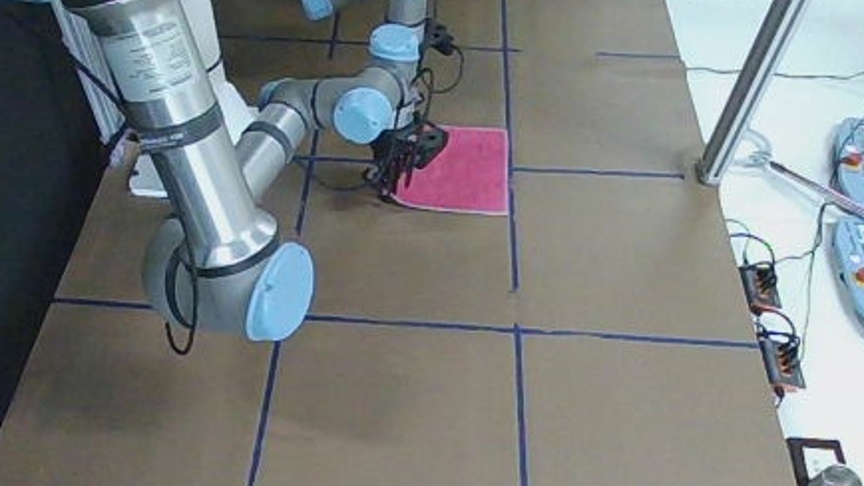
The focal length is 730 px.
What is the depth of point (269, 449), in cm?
111.0
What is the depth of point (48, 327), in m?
1.233
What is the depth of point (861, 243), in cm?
145.0
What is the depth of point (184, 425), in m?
1.131
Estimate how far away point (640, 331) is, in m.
1.233
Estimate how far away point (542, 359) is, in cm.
120.1
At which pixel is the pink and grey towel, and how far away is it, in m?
(468, 172), 1.448 m
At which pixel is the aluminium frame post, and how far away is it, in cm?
(747, 94), 126.4 cm
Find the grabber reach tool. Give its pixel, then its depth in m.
(751, 150), 1.631 m
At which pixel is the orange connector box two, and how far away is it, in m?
(779, 349), 1.290 m
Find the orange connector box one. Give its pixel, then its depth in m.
(761, 283), 1.374 m
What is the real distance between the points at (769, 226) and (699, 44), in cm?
64.1
